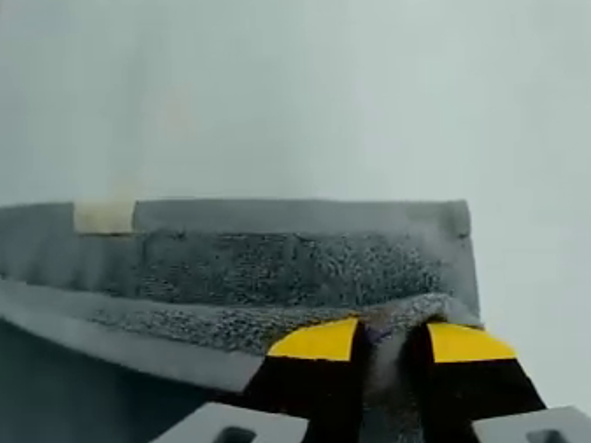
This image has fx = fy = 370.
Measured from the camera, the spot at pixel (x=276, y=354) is 9.3 cm away.
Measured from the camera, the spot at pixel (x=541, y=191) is 13.1 cm away.
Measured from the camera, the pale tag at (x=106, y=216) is 16.1 cm away.
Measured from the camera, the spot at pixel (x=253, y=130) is 15.5 cm away.
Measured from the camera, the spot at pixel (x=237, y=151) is 15.5 cm away.
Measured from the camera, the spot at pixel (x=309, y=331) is 10.3 cm away.
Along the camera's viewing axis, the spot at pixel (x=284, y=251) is 14.3 cm out.
